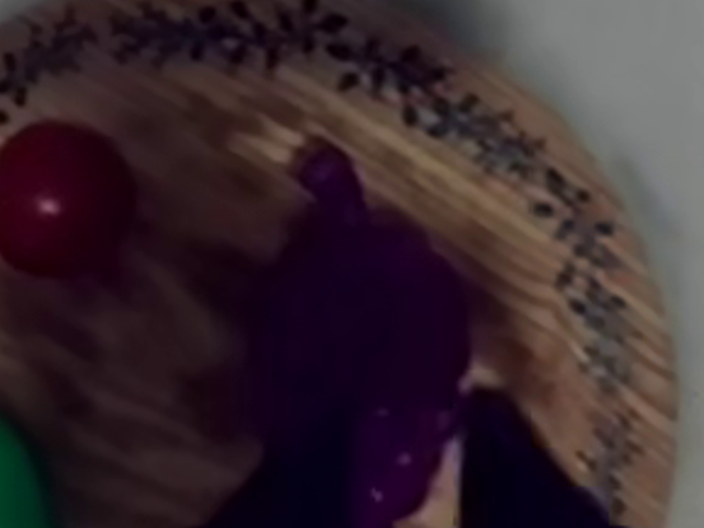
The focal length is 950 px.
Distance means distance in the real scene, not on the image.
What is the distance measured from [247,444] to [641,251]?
0.14 metres

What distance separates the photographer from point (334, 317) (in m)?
0.24

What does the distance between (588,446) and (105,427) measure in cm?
15.9

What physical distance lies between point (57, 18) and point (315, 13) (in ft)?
0.28

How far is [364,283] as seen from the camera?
0.788 feet

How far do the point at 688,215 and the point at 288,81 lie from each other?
0.14 meters

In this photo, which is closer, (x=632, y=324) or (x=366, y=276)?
(x=366, y=276)

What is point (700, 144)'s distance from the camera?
0.30 metres

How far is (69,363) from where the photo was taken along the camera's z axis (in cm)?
30.6

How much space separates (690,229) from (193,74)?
170 mm

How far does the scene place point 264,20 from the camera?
289mm

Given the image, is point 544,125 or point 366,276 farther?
point 544,125

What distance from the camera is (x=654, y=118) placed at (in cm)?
30.0

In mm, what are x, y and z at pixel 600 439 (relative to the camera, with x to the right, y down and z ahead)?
(80, 57, 296)

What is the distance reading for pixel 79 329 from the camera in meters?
0.30

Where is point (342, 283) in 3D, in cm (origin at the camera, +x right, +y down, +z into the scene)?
(-0.2, 0.5, 24.1)

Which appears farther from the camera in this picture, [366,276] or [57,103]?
[57,103]

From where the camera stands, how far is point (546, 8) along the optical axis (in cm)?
29.8

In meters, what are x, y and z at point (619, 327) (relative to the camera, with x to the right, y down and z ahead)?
(0.085, 0.021, 0.293)

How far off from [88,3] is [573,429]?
0.21 m

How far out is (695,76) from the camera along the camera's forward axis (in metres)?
0.30
